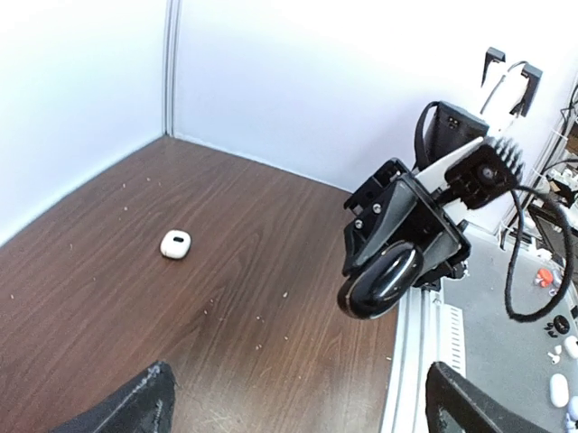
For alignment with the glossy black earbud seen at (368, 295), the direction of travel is right.
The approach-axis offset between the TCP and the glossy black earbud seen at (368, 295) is 6 centimetres.
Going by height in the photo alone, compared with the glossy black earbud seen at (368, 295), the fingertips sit lower.
